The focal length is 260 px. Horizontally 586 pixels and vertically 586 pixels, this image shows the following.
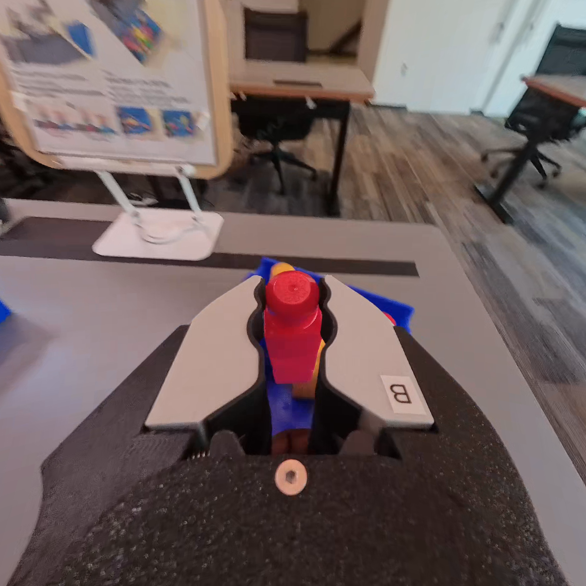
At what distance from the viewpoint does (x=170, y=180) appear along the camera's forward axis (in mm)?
2193

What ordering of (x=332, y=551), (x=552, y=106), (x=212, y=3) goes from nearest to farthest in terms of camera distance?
(x=332, y=551) < (x=212, y=3) < (x=552, y=106)

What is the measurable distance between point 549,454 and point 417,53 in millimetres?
4727

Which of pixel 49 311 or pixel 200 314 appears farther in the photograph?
pixel 49 311

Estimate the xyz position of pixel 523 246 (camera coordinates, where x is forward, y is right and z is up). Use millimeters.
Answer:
(1758, 1552, 312)

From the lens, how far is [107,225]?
0.580m

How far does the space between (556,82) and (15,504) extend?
279.3 cm

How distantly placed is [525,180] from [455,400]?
333.5 cm

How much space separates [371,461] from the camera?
0.052 meters

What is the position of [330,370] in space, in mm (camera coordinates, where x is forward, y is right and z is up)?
(76, 11, -23)

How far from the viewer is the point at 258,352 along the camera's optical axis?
8.2 centimetres

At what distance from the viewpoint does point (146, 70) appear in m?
0.362

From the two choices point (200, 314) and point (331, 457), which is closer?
point (331, 457)

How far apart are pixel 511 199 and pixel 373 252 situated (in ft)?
7.906

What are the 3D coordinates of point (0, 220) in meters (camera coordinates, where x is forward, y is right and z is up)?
(0.565, -0.621, 0.152)

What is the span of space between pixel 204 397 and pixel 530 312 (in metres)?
1.823

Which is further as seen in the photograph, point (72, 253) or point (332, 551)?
point (72, 253)

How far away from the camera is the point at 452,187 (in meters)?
2.295

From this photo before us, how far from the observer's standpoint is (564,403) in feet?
3.447

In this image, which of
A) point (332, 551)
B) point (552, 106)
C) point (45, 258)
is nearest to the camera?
point (332, 551)

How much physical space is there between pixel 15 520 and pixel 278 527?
38.5 centimetres

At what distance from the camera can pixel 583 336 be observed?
4.176 ft

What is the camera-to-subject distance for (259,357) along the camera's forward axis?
81 mm
